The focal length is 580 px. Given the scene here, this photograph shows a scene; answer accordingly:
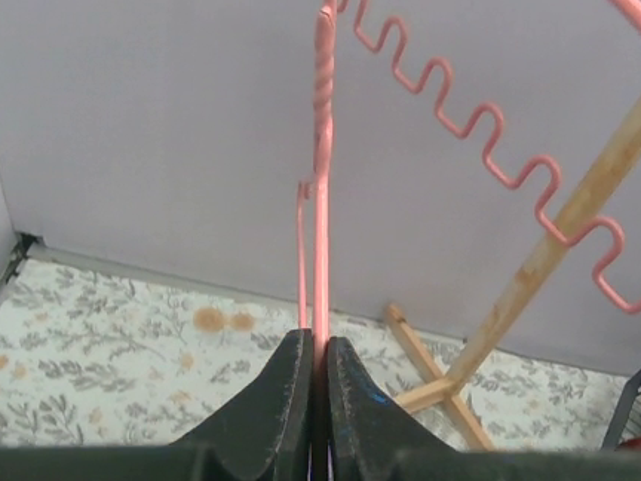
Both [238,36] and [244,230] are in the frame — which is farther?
[244,230]

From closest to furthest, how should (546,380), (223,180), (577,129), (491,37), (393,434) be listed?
(393,434), (491,37), (577,129), (223,180), (546,380)

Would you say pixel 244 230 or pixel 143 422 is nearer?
pixel 143 422

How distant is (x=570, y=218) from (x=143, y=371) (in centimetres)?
47.1

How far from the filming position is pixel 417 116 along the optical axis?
0.59 metres

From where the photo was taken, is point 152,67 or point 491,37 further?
point 152,67

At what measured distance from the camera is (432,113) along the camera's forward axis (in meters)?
0.59

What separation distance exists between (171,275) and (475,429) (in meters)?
0.42

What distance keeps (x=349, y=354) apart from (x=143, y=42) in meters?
0.53

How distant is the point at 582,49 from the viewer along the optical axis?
53.1 centimetres

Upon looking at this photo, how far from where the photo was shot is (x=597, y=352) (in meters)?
0.79

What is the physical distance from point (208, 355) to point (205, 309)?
0.228 ft

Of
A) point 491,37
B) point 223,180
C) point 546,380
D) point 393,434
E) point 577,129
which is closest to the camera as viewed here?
point 393,434

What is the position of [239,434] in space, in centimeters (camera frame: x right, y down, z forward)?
(-1.2, 2.8, 8.2)

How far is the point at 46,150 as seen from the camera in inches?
26.26

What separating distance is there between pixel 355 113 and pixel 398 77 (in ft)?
0.20

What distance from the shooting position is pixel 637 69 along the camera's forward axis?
0.54 meters

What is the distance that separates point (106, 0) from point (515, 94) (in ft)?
1.29

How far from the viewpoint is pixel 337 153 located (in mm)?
634

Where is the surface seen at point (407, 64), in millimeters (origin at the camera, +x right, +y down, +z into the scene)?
(82, -165, 559)

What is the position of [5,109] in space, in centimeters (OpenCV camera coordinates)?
(-34.0, -14.1, 63.5)

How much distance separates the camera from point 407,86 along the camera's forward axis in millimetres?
560

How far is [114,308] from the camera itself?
0.70 meters
